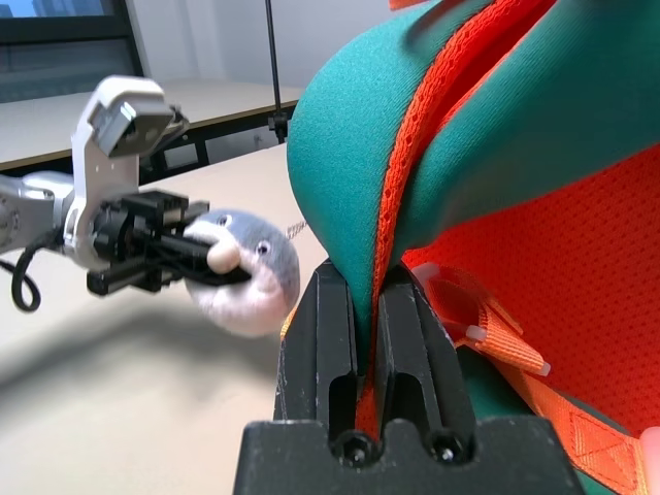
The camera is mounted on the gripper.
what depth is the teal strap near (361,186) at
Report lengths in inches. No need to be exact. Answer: The teal strap near (361,186) sits about 4 in away.
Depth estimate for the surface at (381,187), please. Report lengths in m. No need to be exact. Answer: 0.09 m or so.
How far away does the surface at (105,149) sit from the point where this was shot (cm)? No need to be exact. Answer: 26 cm, roughly.
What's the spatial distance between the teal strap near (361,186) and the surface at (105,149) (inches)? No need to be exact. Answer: My estimate is 9 in.
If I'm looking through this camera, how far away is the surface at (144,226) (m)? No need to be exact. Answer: Depth: 0.27 m.
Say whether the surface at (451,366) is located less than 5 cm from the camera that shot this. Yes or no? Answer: No
